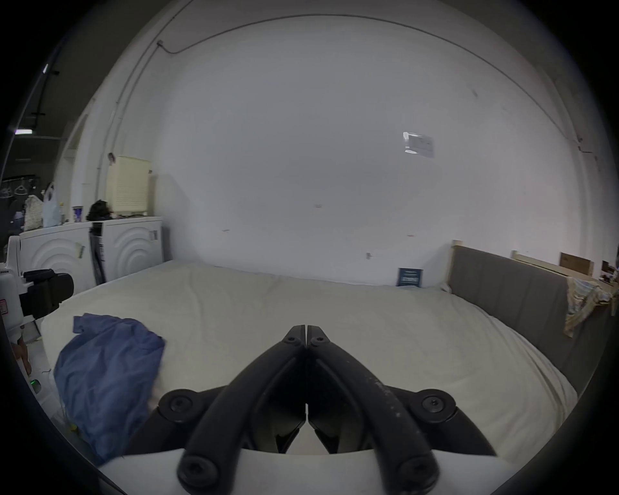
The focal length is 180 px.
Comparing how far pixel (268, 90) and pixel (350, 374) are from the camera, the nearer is pixel (350, 374).
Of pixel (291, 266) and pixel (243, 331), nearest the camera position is pixel (243, 331).
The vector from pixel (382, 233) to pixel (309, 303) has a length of 64.6 cm.
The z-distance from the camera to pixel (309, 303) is 77.1 cm.
